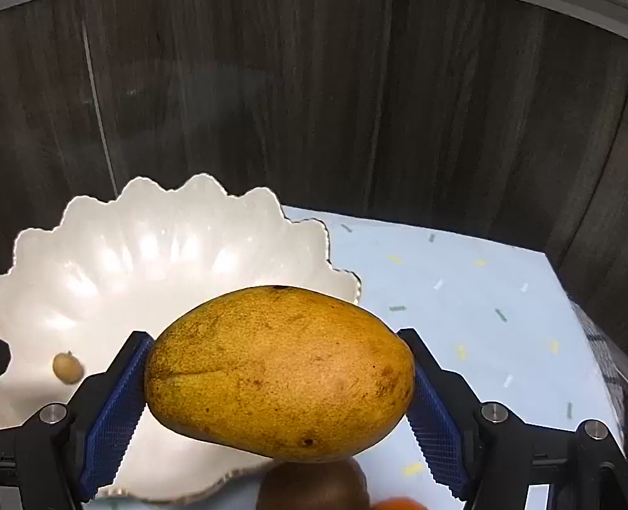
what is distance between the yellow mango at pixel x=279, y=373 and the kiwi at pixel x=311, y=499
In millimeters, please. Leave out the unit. 134
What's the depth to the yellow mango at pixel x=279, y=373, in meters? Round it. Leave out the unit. 0.09
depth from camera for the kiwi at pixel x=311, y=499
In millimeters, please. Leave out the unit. 175
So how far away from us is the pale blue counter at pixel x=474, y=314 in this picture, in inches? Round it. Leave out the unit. 13
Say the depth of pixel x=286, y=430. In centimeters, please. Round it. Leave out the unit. 8
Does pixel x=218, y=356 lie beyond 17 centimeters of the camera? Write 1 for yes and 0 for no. 0
